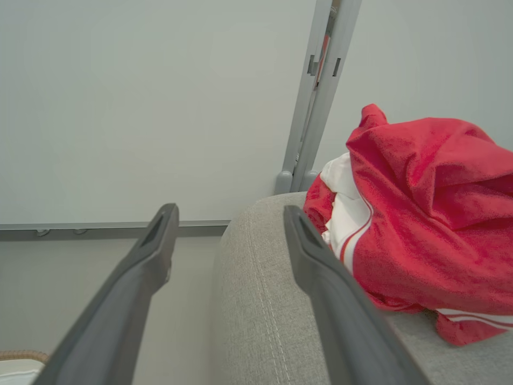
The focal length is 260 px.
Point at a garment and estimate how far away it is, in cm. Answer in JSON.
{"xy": [435, 235], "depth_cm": 18.3}
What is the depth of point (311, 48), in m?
0.520
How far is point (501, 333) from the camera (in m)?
0.201
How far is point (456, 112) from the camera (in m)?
0.619
